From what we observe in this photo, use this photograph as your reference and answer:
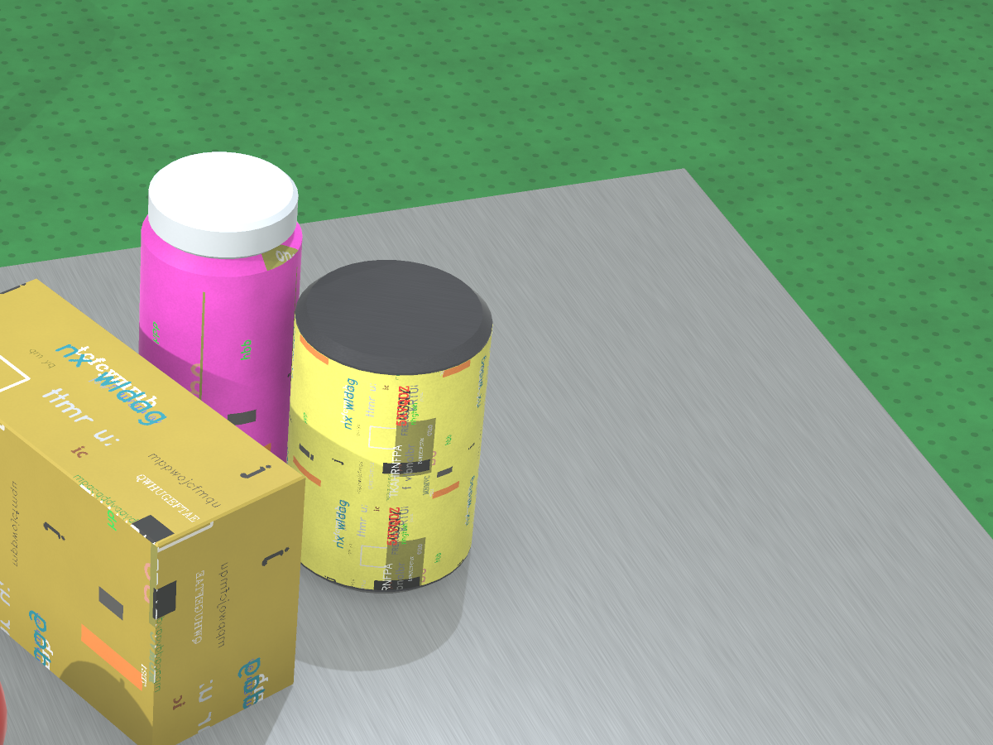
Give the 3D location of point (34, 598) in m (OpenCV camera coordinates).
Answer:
(-0.168, 0.082, 1.181)

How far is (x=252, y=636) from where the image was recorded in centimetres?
116.5

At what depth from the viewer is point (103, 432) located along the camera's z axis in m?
1.15

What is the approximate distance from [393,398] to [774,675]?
0.592ft

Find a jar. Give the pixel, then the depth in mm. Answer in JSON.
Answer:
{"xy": [223, 286], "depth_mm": 1197}

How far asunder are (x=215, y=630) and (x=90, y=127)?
6.706 feet

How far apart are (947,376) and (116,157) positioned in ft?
2.69

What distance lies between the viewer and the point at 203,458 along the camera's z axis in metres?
1.15

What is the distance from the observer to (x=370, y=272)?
48.36 inches

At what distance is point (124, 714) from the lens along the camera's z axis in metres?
1.16

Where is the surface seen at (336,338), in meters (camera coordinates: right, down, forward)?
(-0.059, -0.013, 1.190)

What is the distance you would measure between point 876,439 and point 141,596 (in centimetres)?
37.0

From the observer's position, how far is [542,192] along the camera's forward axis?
1498 millimetres

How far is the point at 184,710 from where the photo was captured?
115.8cm

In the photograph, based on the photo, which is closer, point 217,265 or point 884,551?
point 217,265

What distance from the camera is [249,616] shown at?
45.59 inches

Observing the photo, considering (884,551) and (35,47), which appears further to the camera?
(35,47)

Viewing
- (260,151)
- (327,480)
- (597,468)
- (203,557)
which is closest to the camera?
(203,557)
